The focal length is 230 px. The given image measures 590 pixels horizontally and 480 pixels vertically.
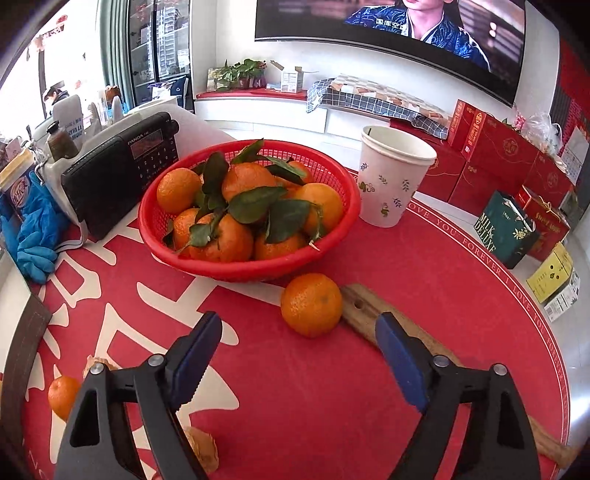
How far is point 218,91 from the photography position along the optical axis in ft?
4.491

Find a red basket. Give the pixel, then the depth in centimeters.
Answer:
(339, 231), 13.1 centimeters

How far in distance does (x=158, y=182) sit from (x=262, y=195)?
10.8 centimetres

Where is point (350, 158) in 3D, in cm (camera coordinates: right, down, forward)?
(33.8, -59.4, 132.7)

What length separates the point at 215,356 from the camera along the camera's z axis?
0.414 ft

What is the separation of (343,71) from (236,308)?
1.701m

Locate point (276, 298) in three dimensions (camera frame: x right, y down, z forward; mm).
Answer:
(-15, 32, 157)

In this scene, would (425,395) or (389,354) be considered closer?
(425,395)

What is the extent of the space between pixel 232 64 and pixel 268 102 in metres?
0.619

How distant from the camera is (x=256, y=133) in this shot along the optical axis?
146.3 cm

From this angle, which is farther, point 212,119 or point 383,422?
point 212,119

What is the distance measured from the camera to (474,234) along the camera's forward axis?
0.906 metres

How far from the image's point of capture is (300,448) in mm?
92

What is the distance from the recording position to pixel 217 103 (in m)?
1.346

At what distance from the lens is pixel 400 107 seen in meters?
0.979

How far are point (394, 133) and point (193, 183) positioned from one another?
188 mm

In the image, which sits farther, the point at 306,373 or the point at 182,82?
the point at 182,82

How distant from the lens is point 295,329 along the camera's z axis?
0.130 meters
